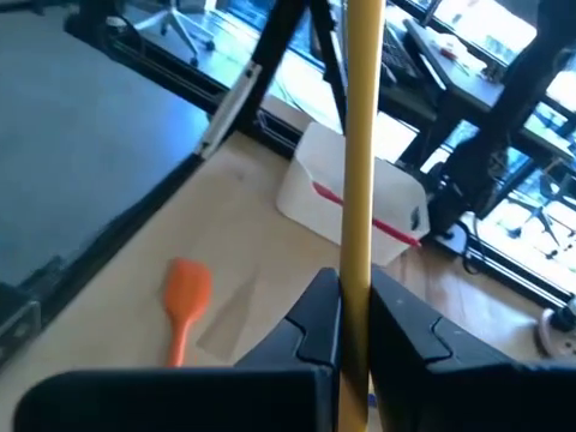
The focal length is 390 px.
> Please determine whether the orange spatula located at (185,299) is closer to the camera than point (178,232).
Yes
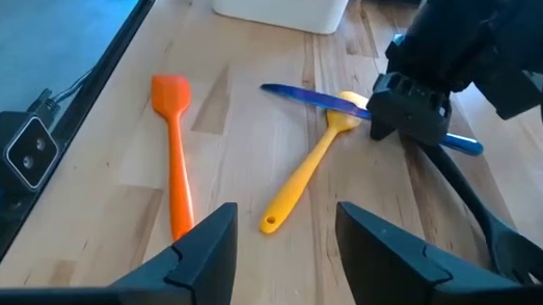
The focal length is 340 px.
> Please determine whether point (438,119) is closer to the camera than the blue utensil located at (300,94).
Yes
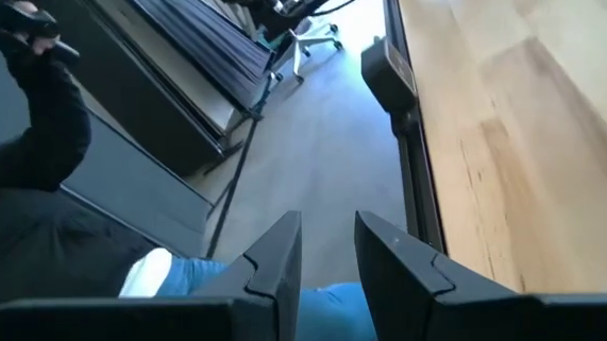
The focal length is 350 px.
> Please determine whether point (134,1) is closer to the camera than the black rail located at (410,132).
No
